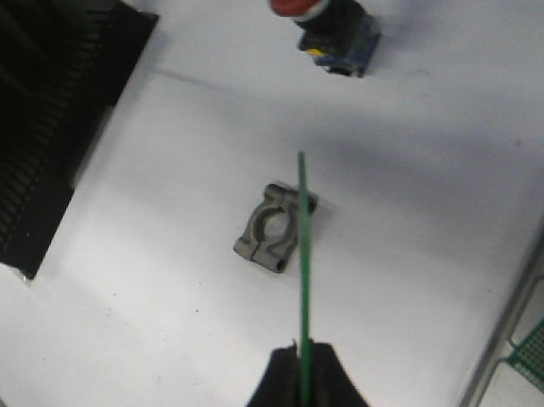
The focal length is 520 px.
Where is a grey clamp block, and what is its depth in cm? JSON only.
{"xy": [269, 249], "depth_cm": 32.8}
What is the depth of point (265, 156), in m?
0.364
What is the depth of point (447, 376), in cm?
26.1
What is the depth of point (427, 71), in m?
0.311
